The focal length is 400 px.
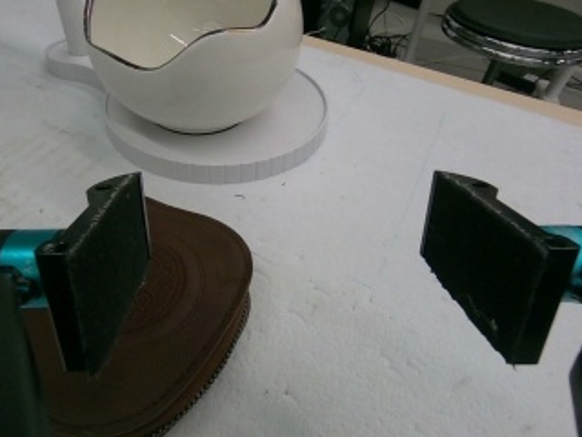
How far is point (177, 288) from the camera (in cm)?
15.9

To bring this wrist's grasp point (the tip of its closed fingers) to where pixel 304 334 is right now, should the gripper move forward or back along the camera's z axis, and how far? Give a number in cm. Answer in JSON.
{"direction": "forward", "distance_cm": 6.9}

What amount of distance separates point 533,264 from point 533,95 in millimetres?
2042

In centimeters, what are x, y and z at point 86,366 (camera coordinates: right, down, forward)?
(-3.9, 2.8, 7.1)

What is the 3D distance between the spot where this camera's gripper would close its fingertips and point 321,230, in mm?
117

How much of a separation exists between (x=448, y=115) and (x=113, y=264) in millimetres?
318

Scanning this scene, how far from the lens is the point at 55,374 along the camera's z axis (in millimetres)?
130

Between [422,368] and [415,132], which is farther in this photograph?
[415,132]

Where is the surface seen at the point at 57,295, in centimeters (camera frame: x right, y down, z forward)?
(-4.2, 1.4, 6.7)

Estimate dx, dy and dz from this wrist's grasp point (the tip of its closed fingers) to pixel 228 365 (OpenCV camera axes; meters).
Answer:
(-0.025, 0.056, 0.054)

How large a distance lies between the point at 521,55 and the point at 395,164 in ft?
2.53

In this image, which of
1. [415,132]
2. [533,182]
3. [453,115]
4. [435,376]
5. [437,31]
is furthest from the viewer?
[437,31]

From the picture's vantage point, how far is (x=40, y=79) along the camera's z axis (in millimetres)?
315

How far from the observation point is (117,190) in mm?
90

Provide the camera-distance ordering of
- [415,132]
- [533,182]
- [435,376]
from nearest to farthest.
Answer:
[435,376], [533,182], [415,132]

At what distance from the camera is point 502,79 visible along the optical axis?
6.150ft

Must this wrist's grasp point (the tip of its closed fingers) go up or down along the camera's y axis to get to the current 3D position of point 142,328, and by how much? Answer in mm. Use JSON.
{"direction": "down", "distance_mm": 35}

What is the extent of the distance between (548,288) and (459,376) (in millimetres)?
116

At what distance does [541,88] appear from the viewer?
1759 millimetres

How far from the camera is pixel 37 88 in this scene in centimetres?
30.5

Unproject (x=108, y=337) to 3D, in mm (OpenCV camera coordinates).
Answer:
(-39, 25, 80)

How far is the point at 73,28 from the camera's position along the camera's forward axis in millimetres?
308

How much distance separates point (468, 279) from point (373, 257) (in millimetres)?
122

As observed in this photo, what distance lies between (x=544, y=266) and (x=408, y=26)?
2439 mm

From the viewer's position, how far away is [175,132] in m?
0.26

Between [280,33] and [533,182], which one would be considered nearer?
[280,33]

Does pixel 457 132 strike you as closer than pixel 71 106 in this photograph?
No
